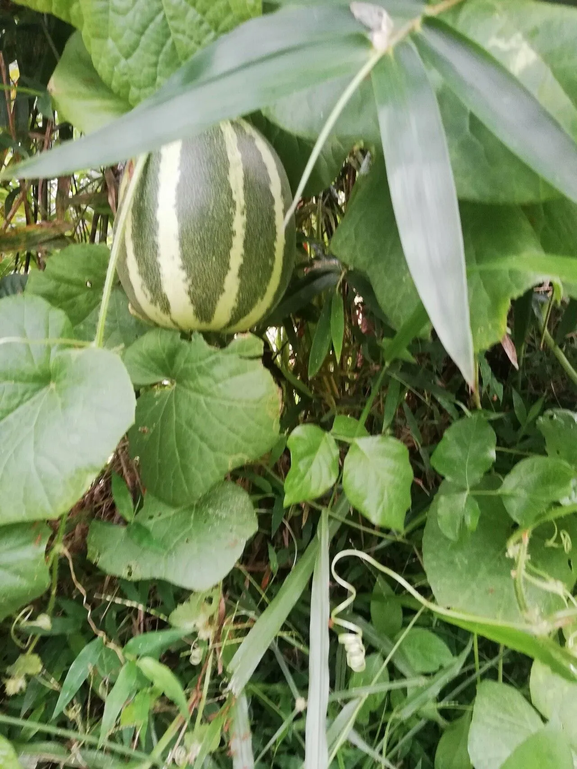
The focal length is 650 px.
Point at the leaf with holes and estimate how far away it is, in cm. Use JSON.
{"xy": [198, 412], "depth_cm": 28.0}
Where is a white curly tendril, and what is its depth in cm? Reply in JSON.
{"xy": [351, 627], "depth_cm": 30.5}
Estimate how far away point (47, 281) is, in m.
0.303
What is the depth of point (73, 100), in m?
0.279
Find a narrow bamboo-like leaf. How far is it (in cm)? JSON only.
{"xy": [222, 85], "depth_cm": 20.8}
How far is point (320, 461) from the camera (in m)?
0.288
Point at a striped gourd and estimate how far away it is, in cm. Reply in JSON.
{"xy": [208, 232], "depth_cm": 26.3}
